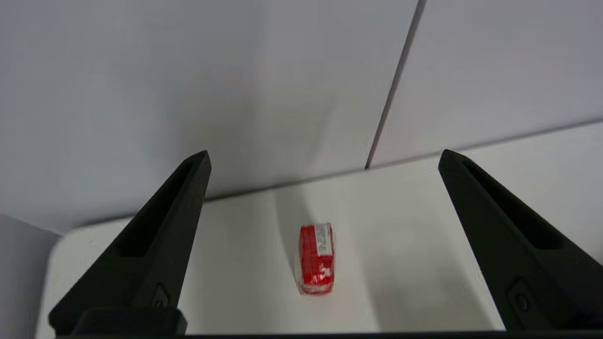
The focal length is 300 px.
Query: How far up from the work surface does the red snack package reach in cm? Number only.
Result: 9.4
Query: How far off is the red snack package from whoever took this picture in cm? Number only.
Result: 23.7
